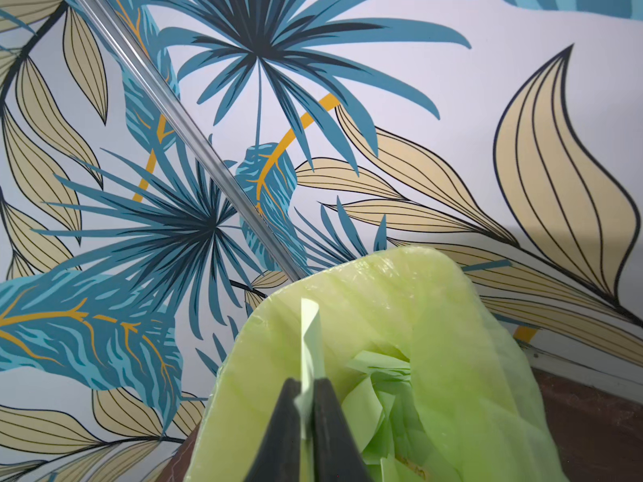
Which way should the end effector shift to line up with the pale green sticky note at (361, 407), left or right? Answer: right
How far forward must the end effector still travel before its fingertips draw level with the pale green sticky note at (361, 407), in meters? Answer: approximately 0.120 meters
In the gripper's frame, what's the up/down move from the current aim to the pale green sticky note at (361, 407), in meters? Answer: down 0.192 meters
